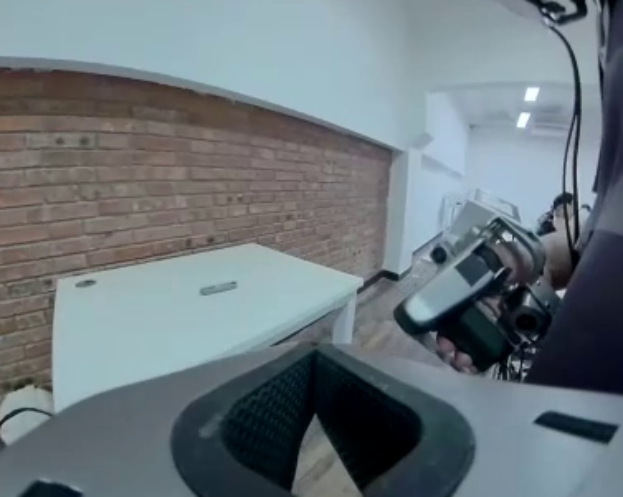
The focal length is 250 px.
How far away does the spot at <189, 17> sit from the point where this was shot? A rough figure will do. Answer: 2 ft.
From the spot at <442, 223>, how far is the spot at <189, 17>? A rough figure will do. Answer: 18 ft.
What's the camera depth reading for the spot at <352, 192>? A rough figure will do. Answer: 6 ft.
